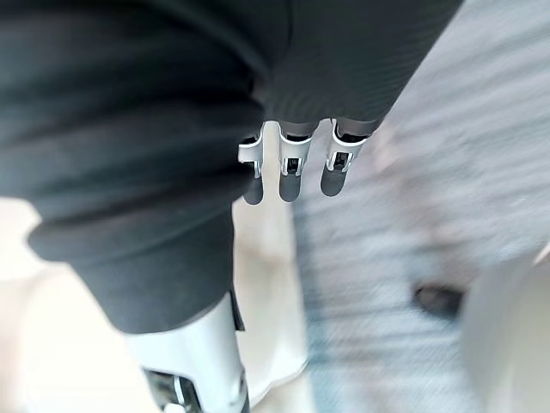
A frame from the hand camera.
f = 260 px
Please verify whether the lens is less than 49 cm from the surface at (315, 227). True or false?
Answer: false
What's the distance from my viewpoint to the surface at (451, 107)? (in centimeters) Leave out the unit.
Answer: 54.2
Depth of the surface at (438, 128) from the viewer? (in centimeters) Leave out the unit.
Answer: 54.5
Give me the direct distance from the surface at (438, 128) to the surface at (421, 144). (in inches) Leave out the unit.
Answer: 1.8
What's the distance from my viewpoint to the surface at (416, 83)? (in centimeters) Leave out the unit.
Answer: 58.1
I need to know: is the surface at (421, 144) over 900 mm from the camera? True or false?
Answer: false
